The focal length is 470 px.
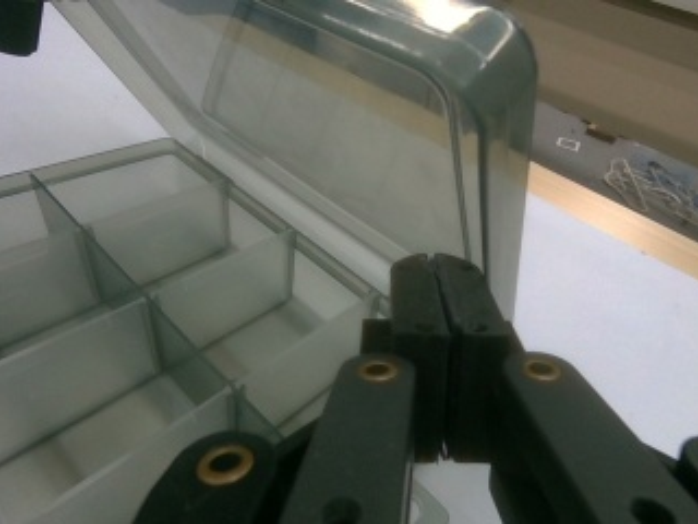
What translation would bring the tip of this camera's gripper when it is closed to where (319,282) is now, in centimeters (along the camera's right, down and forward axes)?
(-3.0, 0.0, 9.4)

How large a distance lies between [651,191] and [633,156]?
1.021ft

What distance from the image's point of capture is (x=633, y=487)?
4.8cm

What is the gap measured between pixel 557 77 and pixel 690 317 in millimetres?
1424

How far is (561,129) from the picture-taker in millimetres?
2184

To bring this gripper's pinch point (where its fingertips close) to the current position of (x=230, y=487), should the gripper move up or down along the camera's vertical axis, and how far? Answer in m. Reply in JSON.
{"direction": "down", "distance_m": 0.017}

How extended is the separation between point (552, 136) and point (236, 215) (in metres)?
2.212

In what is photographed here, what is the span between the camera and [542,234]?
301 mm

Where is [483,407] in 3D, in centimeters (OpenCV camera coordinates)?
(2.3, 2.4, 7.8)

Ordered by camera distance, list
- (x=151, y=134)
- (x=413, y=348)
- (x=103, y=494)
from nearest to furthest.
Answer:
(x=413, y=348)
(x=103, y=494)
(x=151, y=134)

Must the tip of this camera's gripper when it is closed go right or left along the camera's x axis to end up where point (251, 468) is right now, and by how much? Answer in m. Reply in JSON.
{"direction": "left", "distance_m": 0.029}

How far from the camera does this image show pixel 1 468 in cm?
15.7

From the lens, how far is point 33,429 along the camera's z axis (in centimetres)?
15.8

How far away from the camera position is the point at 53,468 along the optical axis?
158 millimetres

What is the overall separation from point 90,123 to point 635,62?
1457 mm

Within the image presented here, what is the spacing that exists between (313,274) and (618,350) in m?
0.158

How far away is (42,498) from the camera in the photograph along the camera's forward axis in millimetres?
152

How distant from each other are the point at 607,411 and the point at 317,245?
5.83 inches

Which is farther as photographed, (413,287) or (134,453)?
(134,453)

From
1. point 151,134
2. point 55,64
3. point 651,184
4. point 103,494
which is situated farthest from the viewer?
point 651,184

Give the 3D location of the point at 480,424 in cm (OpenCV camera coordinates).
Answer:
(2.2, 2.8, 7.8)

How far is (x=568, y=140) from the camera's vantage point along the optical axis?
6.902 ft

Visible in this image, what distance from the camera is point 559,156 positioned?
1.986m

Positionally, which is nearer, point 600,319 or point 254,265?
point 254,265

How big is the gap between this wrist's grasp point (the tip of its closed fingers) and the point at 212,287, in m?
0.101

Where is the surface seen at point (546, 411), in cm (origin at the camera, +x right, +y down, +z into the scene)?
(2.6, 2.0, 6.0)
